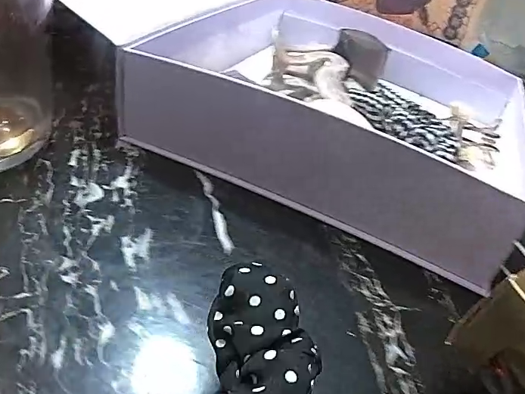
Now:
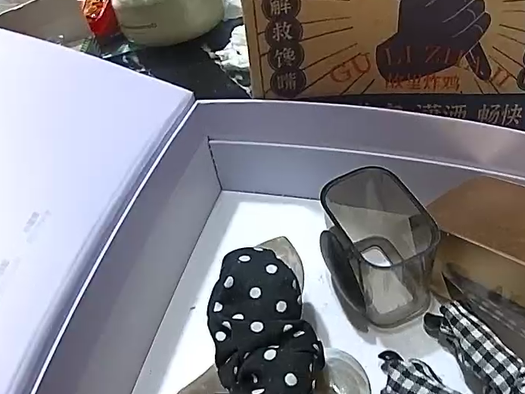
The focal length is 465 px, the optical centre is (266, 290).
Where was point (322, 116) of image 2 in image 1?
[343, 12]
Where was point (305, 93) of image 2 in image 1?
[337, 4]
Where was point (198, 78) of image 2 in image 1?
hidden
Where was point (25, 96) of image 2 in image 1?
out of view
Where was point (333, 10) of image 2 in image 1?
out of view
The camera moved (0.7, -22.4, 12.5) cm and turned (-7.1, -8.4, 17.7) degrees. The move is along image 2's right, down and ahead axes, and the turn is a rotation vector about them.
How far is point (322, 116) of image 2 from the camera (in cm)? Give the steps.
In image 1: (343, 12)
Lens distortion: too large to triangulate
Depth ≈ 18.0 cm
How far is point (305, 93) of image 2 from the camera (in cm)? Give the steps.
In image 1: (337, 4)
Lens distortion: too large to triangulate
Depth ≈ 18.8 cm
